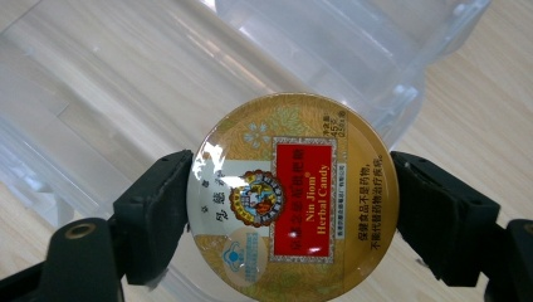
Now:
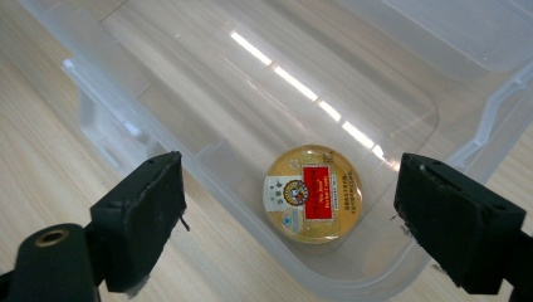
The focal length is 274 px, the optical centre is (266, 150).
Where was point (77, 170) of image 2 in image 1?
out of view
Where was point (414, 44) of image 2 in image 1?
[329, 58]
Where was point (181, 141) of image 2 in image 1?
[106, 160]
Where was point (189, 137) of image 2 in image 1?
[114, 156]
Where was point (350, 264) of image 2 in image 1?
hidden
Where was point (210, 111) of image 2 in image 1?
[134, 129]
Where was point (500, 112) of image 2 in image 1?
[398, 121]
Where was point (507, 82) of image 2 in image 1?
[405, 94]
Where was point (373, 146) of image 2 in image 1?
hidden
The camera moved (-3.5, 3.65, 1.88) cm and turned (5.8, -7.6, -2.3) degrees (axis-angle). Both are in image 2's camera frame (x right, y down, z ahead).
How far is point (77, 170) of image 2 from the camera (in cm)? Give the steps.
Match in image 1: out of view, so can't triangulate
Depth ~ 22.6 cm
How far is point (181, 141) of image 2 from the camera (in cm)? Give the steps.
Match in image 1: (106, 160)
Lens distortion: small
With the camera's turn undone = (106, 160) rotated by (-5.8, 7.6, 2.3) degrees = (150, 181)
Shift in y = 181 - 141 = 40 px
Pixels from centre = 181 - 150 = 31 px
Depth = (focal length * move down - pixels from centre * move ahead) / shift = (274 * 3.65 - 31 * 1.88) / 40 = (1000.1 - 58.28) / 40 = 941.82 / 40 = 23.5 cm
